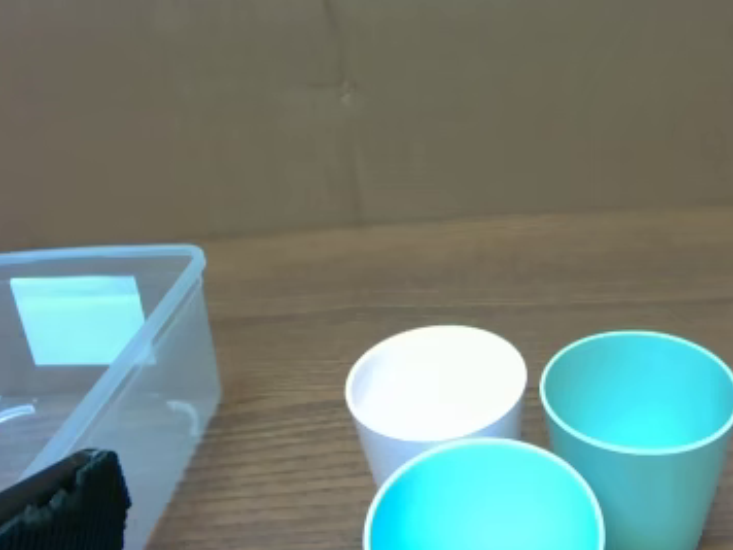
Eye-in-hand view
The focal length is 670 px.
The actual distance between the point at [569, 431] and the point at [334, 536] is close to 5.4in.
In this image, the point at [495, 312] is behind the point at [659, 544] by roughly 8.6in.
The point at [334, 536] is at a depth of 12.8in.
In the real scene, the point at [344, 246] and the point at [556, 495] are separated by 15.9in, point to point.
The depth of the point at [431, 417] is 12.6in.
In camera coordinates, the point at [569, 431] has a depth of 9.7in.
Going straight from the point at [495, 312] to the point at [431, 417] covers 6.8in.
Looking through the camera, the point at [556, 495] is about 9.1in away.
